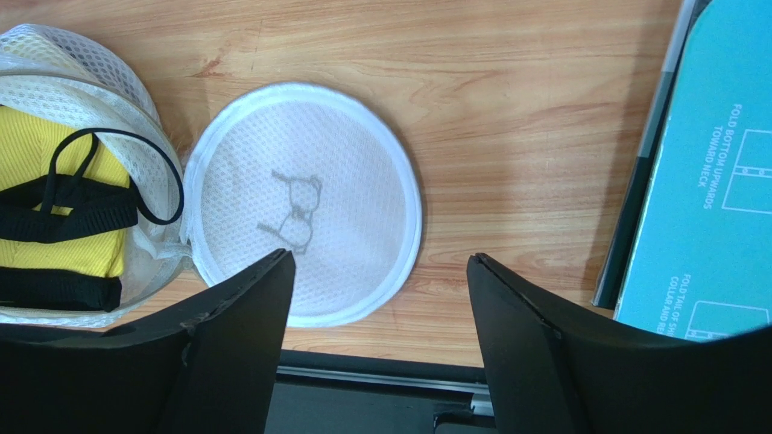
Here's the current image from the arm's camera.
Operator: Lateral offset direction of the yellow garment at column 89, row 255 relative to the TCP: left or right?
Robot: left
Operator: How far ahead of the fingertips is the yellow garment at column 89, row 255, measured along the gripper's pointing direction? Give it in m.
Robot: ~0.038 metres
